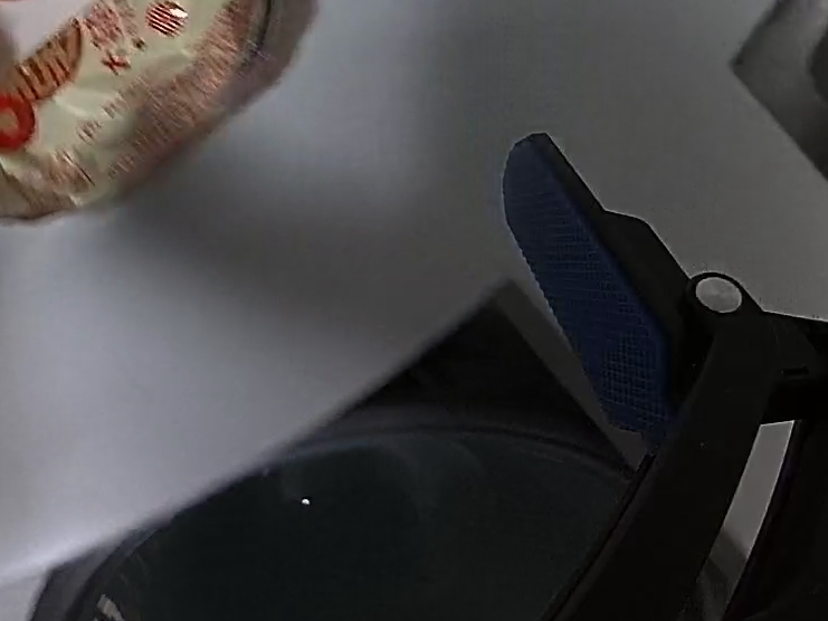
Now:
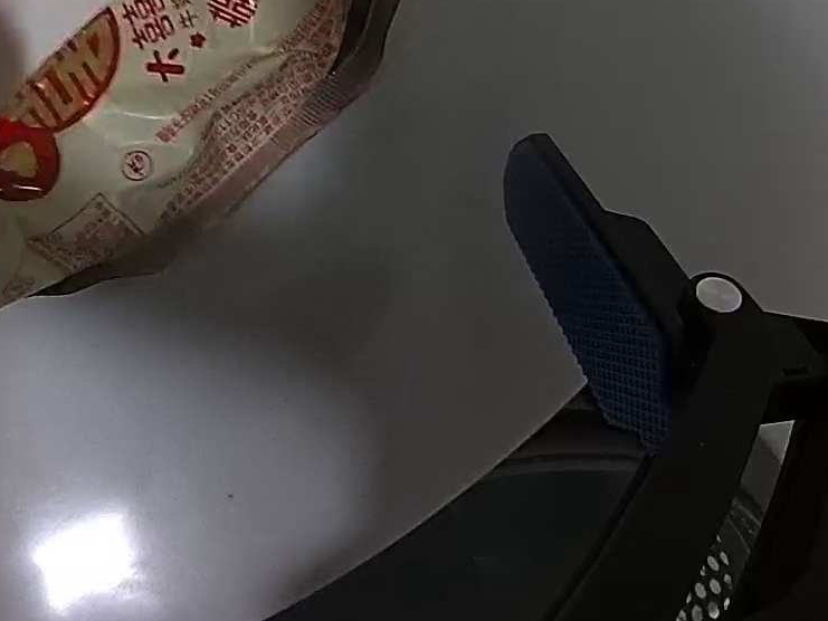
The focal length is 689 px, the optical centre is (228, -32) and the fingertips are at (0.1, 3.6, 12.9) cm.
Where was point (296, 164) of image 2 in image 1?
[212, 139]
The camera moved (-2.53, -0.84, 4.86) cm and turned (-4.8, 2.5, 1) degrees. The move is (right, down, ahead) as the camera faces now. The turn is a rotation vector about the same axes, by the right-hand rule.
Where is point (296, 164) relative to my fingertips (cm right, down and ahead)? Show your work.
Same point in image 1: (212, 139)
Lens distortion: small
With the camera's turn undone = (212, 139) rotated by (4.8, -2.5, -1) degrees = (185, 80)
Shift in x = 185 - 296 = -111 px
Pixels from centre = 185 - 228 = -43 px
Depth = (focal length * move right - pixels from centre * move ahead) / shift = (689 * (-2.53) - (-43) * 4.86) / (-111) = (-1743.17 - (-208.98)) / (-111) = -1534.19 / (-111) = 13.8 cm
Right of the camera = (x - centre x) * depth / focal length = (296 - 228) * 13.8 / 689 = 1.4 cm
Down from the camera = (y - centre y) * depth / focal length = (164 - (-32)) * 13.8 / 689 = 3.9 cm
From the fingertips = (right, down, depth) - fingertips = (1.4, 3.9, 13.8) - (0.1, 3.6, 12.9) = (1.3, 0.3, 0.9) cm
Between the fingers? maybe
